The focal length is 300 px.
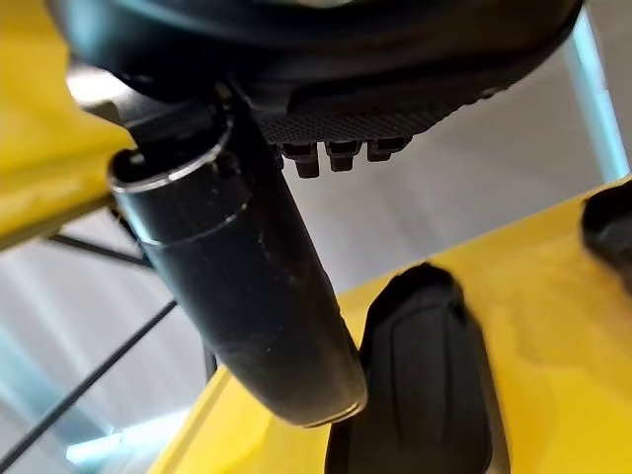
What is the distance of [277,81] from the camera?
2.13 inches

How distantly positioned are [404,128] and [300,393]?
6.9 centimetres

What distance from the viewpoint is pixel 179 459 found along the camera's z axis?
0.416m

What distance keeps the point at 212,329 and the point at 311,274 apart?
0.078 ft

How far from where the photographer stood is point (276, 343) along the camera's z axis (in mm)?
65

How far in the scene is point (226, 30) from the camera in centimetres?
4.6

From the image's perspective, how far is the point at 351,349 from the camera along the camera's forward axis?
0.078m

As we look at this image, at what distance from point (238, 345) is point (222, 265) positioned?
2.0 cm

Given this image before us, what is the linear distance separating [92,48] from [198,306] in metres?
0.046

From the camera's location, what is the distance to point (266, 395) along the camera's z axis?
0.238 feet

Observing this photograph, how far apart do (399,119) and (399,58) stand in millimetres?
19

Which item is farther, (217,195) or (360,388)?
(360,388)

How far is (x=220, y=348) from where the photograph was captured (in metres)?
0.066

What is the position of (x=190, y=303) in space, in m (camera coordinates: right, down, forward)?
(-0.025, 0.012, 0.061)

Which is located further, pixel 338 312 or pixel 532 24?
pixel 338 312

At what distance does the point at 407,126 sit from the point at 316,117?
0.075 ft

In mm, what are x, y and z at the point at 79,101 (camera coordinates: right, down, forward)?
(-41, -25, 53)

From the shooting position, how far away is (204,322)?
0.062 metres

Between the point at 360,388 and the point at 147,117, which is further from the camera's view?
the point at 360,388

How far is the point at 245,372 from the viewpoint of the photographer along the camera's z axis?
0.069 m

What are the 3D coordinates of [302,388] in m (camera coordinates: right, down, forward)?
(-0.003, 0.034, 0.071)
